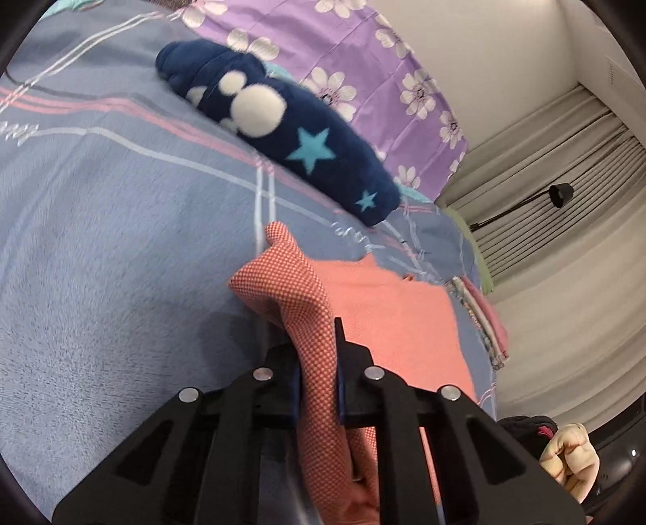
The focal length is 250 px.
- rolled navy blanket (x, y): x=283, y=133
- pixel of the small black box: No small black box in this image.
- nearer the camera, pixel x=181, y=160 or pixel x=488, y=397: Pixel x=181, y=160.
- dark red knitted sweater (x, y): No dark red knitted sweater visible.
